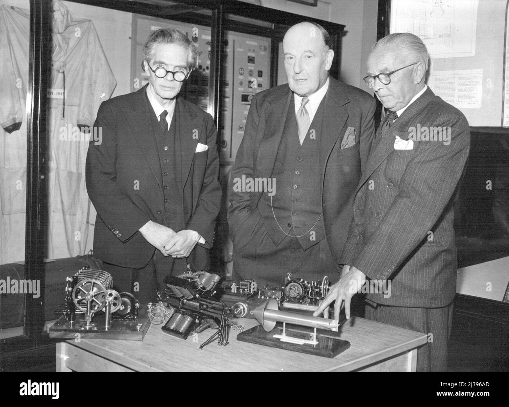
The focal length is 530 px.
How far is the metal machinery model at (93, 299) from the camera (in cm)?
195.3
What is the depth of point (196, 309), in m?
1.975
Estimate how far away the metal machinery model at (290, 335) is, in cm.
185.1
